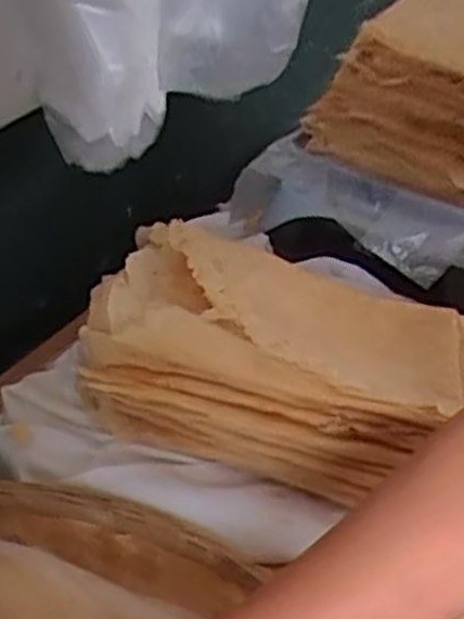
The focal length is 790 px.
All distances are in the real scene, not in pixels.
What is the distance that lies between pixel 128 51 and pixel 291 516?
1.270 feet

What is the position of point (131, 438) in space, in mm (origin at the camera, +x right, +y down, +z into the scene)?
(-81, 104, 624)

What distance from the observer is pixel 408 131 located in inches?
30.58

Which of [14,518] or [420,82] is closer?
[14,518]

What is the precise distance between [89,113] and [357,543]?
16.26 inches

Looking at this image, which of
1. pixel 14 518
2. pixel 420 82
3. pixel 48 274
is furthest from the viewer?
pixel 48 274

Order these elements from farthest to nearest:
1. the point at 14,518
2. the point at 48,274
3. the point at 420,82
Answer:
1. the point at 48,274
2. the point at 420,82
3. the point at 14,518

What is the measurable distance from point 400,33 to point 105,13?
273 millimetres

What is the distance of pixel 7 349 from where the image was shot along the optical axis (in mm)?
827

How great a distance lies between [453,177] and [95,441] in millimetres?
402

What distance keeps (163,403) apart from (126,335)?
58mm

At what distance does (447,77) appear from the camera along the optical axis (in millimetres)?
745

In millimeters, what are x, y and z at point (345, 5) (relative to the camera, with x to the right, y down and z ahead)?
(155, -422, 1236)

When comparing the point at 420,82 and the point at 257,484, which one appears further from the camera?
the point at 420,82

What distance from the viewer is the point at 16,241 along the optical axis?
0.824 m

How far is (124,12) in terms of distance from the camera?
0.667 meters

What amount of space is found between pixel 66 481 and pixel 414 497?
29.8 centimetres

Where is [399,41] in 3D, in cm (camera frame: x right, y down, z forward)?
(14.3, -22.8, 75.9)

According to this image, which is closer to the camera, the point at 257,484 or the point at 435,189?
the point at 257,484

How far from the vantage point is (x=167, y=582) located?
589 mm

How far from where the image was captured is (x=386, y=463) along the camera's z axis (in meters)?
0.584

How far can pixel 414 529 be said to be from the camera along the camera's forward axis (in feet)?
1.347

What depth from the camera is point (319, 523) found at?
59.2 cm
